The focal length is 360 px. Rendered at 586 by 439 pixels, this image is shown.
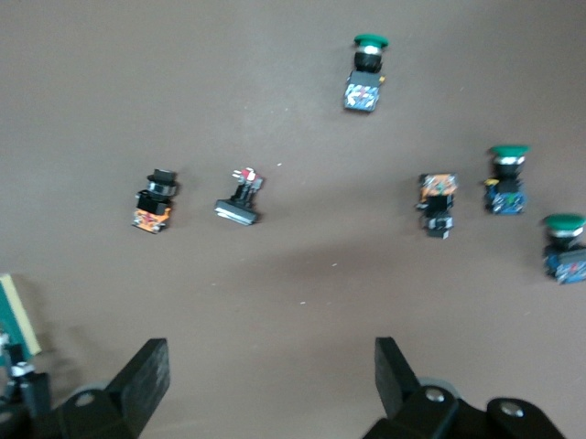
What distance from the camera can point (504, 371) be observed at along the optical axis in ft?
1.544

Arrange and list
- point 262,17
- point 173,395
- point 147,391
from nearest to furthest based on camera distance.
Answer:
point 147,391 < point 262,17 < point 173,395

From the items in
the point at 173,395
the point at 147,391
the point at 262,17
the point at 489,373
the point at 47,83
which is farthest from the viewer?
the point at 173,395

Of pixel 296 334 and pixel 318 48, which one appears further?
pixel 296 334

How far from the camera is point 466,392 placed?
1.577 feet

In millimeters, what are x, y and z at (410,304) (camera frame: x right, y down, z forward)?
(150, 108, 460)

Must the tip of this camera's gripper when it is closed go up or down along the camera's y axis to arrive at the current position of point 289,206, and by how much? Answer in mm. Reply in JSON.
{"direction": "up", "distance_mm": 78}

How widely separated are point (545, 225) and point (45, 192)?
0.637 meters

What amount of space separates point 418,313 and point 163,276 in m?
0.342

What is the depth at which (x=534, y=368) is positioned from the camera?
1.532 ft

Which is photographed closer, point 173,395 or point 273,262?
point 273,262

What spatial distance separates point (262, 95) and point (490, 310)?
396 mm

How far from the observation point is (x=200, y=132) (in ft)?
1.425

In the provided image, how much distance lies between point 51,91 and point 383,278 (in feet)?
1.571

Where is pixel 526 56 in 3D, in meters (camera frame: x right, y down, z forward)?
(0.259, -0.185, 0.394)

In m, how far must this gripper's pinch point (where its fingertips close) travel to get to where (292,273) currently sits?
0.299

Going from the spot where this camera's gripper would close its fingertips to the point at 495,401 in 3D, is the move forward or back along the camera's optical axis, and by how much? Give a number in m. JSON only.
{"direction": "back", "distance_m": 0.064}

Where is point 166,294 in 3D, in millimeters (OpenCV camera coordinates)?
(-176, 101, 480)

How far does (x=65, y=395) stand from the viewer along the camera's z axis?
0.522m

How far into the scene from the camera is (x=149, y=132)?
0.438 m

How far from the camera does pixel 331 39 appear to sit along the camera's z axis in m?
0.404

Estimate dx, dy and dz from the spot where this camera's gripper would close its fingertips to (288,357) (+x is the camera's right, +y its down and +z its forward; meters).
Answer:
(0.002, 0.128, 0.323)

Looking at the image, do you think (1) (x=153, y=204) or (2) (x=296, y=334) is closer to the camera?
(1) (x=153, y=204)

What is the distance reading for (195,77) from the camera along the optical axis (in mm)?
422

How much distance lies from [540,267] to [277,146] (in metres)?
0.360

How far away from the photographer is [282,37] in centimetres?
40.7

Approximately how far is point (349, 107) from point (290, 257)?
0.646 feet
